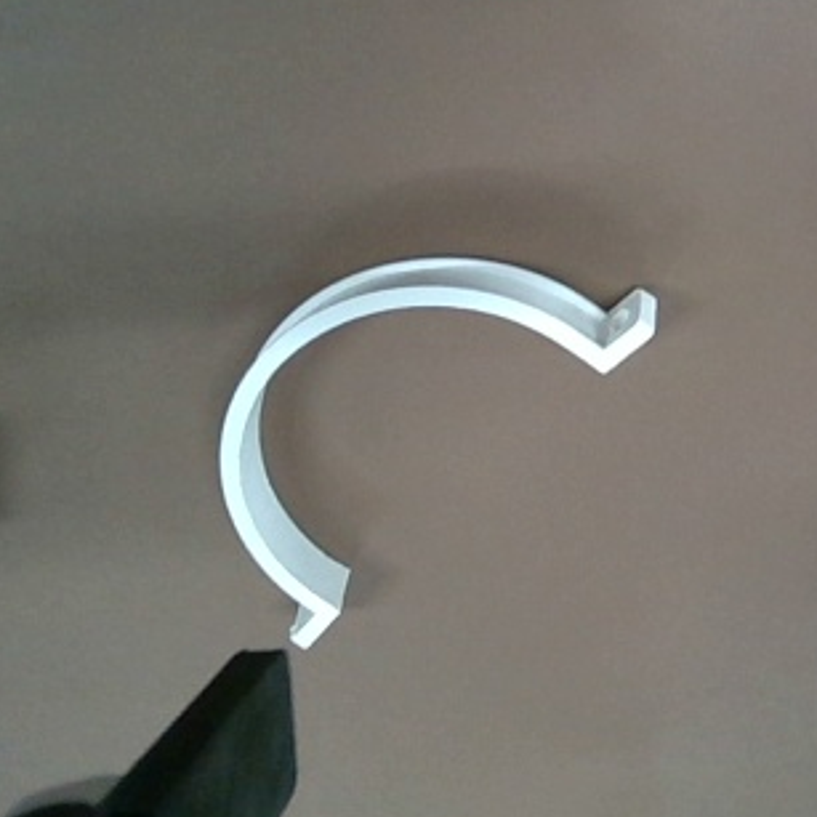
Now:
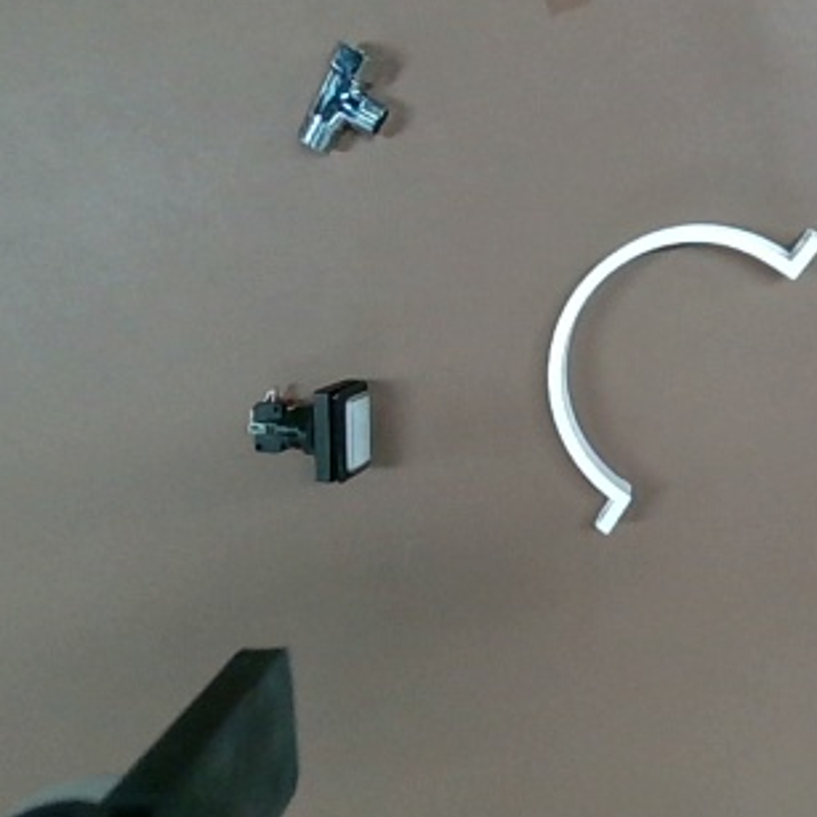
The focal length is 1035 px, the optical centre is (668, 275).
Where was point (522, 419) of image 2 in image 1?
[185, 489]
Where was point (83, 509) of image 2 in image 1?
out of view
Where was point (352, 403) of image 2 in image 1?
out of view
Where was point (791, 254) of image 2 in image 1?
[607, 332]
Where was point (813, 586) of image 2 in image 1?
[579, 694]
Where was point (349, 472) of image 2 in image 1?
out of view
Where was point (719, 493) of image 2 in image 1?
[469, 591]
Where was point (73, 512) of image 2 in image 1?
out of view
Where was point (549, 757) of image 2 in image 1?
out of view
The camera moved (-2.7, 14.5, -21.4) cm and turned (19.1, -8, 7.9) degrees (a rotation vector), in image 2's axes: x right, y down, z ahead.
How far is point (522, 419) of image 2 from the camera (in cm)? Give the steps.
In image 1: (185, 489)
Lens distortion: small
With the camera's turn undone = (185, 489) rotated by (-19.1, 8, -7.9) degrees = (357, 931)
Shift in y = 931 - 419 = 512 px
Pixels from centre = 931 - 275 = 656 px
Depth = (focal length × move down - pixels from centre × move ahead) / shift = (1035 × 14.5 - 656 × (-21.4)) / 512 = (15007.5 - (-14038.4)) / 512 = 29045.9 / 512 = 56.7 cm
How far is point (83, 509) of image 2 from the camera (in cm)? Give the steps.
In image 1: out of view, so can't triangulate
Depth by eye ≈ 57.8 cm
